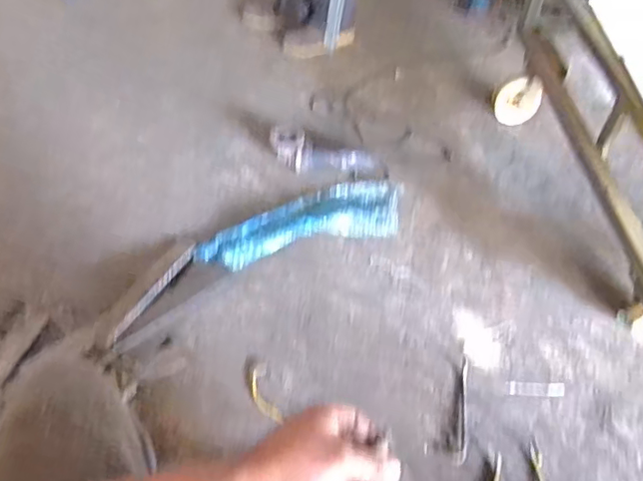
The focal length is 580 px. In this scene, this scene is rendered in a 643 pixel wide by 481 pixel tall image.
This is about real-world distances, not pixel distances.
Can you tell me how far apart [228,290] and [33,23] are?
1.32 metres

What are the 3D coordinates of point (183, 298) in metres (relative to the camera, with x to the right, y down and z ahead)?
(-0.295, 0.124, 1.237)

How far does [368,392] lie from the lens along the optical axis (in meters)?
1.15

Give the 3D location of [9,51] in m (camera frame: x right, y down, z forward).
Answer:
(-0.989, -0.599, 1.804)

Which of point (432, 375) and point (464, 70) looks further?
point (464, 70)

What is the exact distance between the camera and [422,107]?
1.78 meters

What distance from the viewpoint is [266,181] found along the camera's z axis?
150.2 cm

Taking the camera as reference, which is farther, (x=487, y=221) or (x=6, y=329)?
(x=487, y=221)

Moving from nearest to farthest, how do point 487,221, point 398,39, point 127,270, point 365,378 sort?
point 365,378 < point 127,270 < point 487,221 < point 398,39

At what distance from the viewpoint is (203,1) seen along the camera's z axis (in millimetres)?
2087

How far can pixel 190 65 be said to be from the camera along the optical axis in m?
1.85

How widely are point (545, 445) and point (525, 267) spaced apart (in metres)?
0.44

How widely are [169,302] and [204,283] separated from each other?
8.8 centimetres

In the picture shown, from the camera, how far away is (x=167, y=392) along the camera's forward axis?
1.11 m

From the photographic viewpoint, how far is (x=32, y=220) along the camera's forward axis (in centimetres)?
130.0

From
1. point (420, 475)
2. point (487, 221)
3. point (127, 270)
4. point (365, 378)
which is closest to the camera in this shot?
point (420, 475)

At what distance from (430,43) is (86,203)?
4.383 feet

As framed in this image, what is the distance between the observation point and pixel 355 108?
1757mm

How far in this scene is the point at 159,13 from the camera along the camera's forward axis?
6.697ft

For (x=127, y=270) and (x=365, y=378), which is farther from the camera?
(x=127, y=270)

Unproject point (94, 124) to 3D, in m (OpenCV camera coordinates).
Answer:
(-0.651, -0.333, 1.643)

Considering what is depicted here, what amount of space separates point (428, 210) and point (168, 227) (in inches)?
25.56

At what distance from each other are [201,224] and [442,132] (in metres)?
0.77
